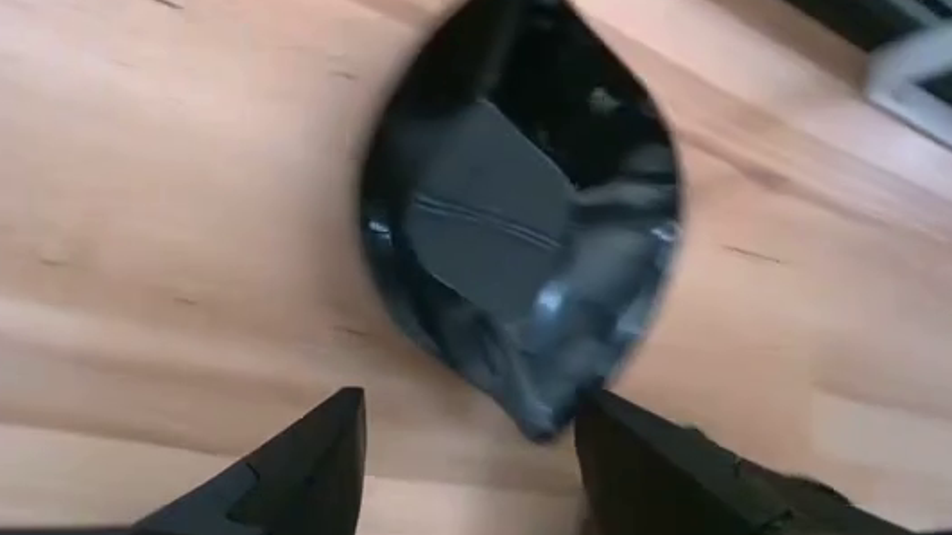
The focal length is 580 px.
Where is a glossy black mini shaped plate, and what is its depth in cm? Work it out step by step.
Location: (519, 219)
Edges: (396, 89), (653, 308)
Apparent size = √((653 - 396)² + (308 - 89)²) = 338 px
True size ≈ 7.5 cm
Depth = focal length × true size / apparent size = 580 × 7.5 / 338 = 12.9 cm
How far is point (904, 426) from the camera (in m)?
0.222
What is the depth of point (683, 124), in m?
0.178
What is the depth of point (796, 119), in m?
0.200
